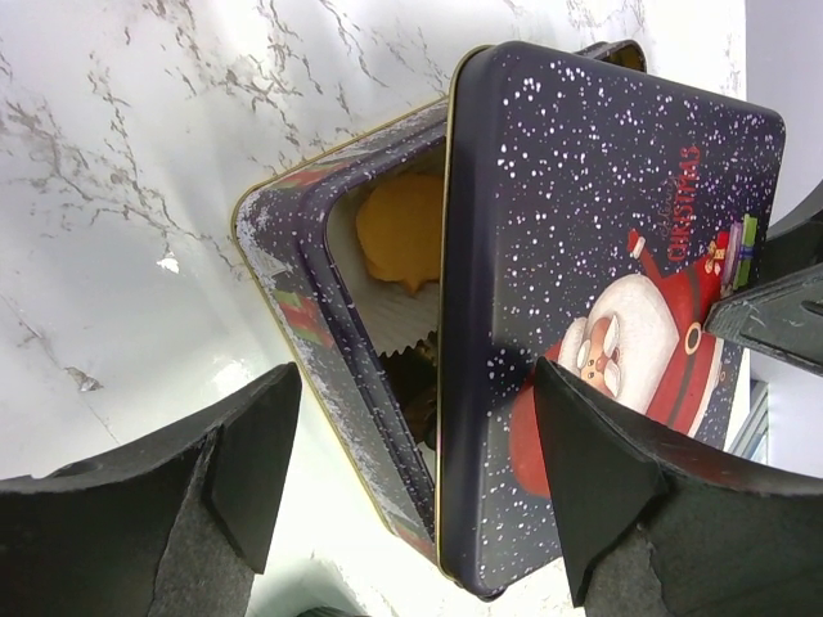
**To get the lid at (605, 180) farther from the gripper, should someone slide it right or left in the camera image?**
right

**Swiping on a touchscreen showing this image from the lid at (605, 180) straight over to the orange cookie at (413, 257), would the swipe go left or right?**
left

